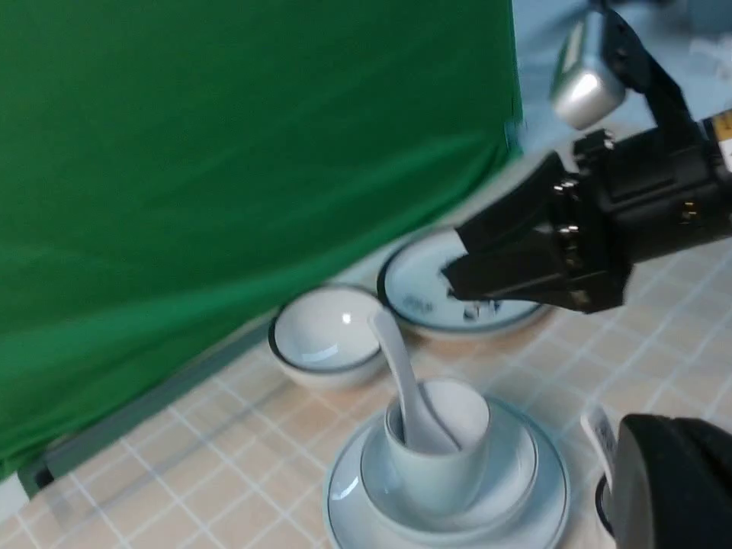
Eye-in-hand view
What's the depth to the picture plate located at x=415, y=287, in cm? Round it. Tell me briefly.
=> 74 cm, roughly.
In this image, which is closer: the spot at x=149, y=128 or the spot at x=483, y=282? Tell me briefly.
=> The spot at x=483, y=282, it seems.
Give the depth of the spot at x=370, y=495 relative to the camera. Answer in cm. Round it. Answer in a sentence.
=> It's roughly 47 cm from the lens.
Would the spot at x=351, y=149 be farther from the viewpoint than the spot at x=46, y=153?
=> yep
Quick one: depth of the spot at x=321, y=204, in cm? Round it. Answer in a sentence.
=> I'd estimate 76 cm.
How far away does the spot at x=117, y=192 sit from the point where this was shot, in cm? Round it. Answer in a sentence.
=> I'd say 62 cm.
